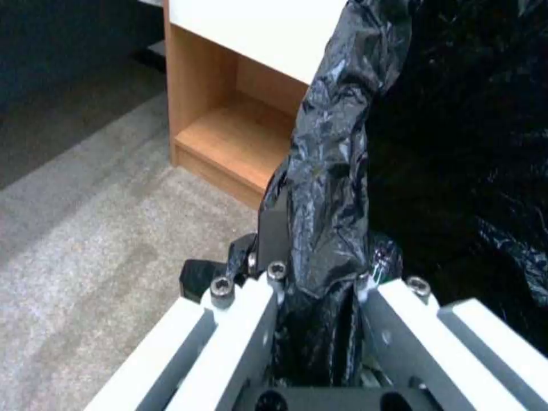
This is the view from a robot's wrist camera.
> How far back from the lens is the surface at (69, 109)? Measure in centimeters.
Looks like 78.4cm.
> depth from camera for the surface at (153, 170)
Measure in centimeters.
The camera is 70.0cm from the surface at (153, 170).
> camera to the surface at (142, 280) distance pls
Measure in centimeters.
51.8cm or so.
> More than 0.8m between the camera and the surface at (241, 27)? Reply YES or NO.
NO.
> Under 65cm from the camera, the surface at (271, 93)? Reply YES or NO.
NO.
